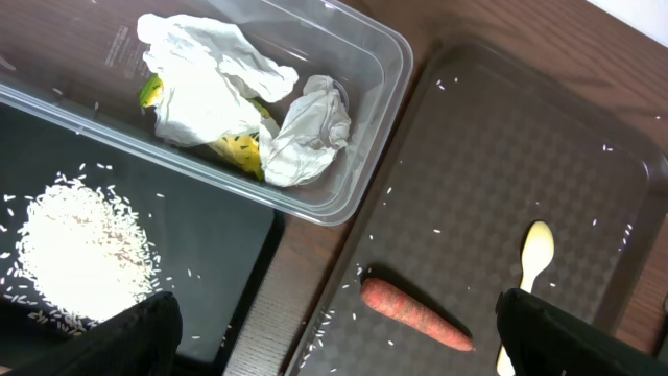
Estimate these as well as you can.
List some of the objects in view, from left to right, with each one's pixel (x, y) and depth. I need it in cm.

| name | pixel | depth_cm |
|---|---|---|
| clear plastic container | [74, 65] | 27.3 |
| white rice pile | [84, 250] | 27.8 |
| yellow food wrapper | [150, 93] | 27.3 |
| crumpled white tissue | [208, 69] | 24.3 |
| black tray | [216, 248] | 29.5 |
| yellow food wrapper | [242, 150] | 28.3 |
| crumpled white tissue | [315, 126] | 26.7 |
| orange carrot | [382, 297] | 31.4 |
| dark brown baking tray | [486, 146] | 33.0 |
| cream plastic spoon | [538, 253] | 34.3 |

